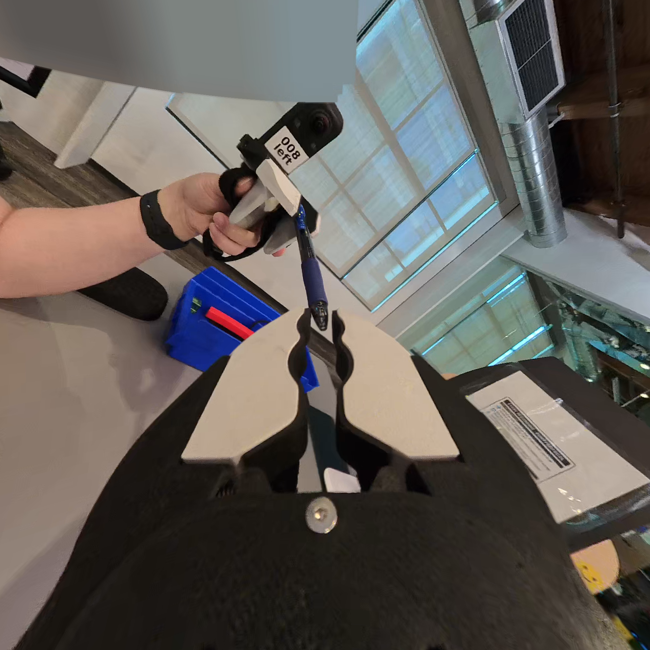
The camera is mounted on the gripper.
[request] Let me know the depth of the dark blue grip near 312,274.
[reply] Approximately 6 in
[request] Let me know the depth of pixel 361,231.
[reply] Approximately 125 in
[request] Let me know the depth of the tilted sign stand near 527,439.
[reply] Approximately 17 in
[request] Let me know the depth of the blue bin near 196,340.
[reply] Approximately 18 in
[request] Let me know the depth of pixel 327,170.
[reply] Approximately 108 in
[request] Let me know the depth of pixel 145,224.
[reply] Approximately 12 in
